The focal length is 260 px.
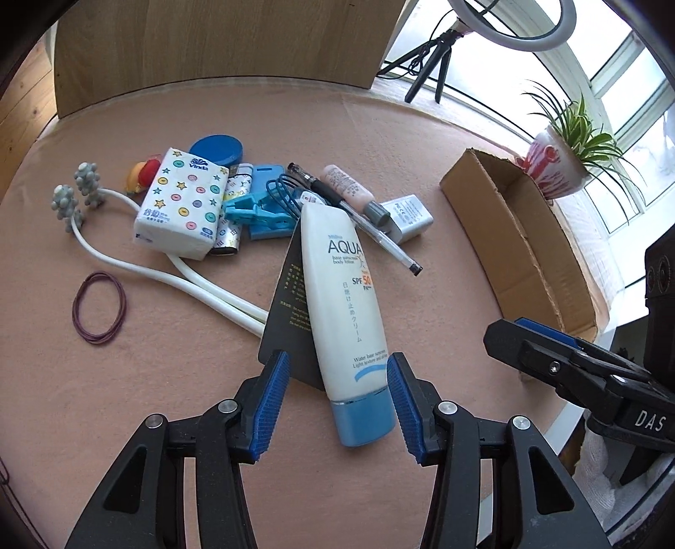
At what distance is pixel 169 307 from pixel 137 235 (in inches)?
2.00

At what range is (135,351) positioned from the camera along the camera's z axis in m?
0.124

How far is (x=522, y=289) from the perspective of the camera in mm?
205

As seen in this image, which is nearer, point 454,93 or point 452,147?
point 452,147

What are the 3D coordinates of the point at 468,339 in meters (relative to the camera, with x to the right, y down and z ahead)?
(0.117, 0.047, 0.209)

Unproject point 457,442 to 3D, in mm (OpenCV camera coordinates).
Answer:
(35, 45, 61)

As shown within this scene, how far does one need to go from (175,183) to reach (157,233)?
0.037 m

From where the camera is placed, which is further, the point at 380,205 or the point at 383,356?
the point at 380,205

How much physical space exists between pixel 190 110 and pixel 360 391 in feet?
1.092

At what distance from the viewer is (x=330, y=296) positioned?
13.6 cm

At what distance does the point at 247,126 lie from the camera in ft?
0.747

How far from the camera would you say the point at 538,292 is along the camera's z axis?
18.8 cm

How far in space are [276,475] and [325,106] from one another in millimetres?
390

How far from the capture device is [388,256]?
21.4cm

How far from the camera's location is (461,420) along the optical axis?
7.0 cm

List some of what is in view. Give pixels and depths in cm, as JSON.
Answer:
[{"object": "counter", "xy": [380, 135], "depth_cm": 29.3}, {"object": "sunscreen tube", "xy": [342, 296], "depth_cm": 13.8}]

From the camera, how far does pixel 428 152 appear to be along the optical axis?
0.317m
